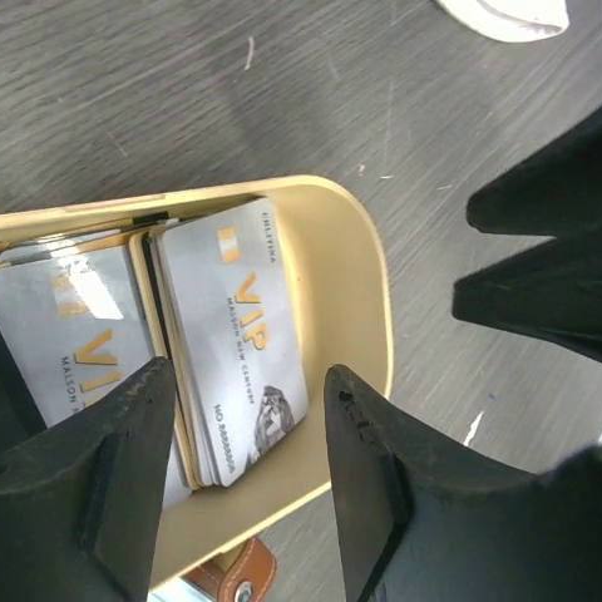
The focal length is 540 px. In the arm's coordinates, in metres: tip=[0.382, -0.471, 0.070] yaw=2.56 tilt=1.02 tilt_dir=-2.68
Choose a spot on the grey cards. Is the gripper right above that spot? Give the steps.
Grey cards: pixel (237, 336)
Going straight down, the gripper lands at: (196, 358)
Offset right in the picture ≈ 0.016 m
Offset up in the picture ≈ 0.006 m
Picture right, in the arm's axes = (cos(yaw), sin(yaw)) = (cos(2.56), sin(2.56)) = (-0.836, 0.549)
Picture up, in the arm's axes = (-sin(yaw), cos(yaw)) = (-0.549, -0.836)
Move = offset right × picture right + offset up × picture up = 0.016 × (-0.836, 0.549) + 0.006 × (-0.549, -0.836) = (-0.017, 0.004) m
Target = tip + move = (0.382, -0.471) + (-0.017, 0.004) = (0.365, -0.467) m
Length of the move = √((-0.017)² + 0.004²) = 0.017 m
Lined up (within 0.02 m)? 0.017 < 0.02, so yes
